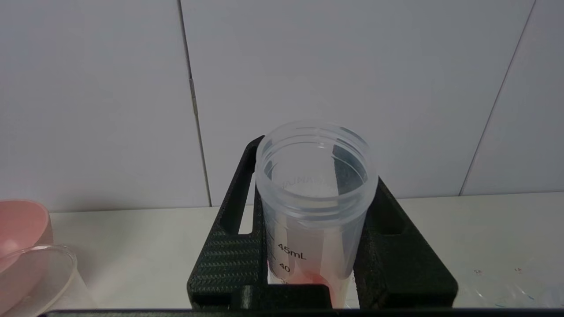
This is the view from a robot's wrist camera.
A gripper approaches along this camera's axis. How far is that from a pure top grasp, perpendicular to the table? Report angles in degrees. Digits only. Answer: 58
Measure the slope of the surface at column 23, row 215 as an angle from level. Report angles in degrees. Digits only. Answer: 70
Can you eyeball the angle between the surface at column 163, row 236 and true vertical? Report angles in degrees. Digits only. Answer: 90
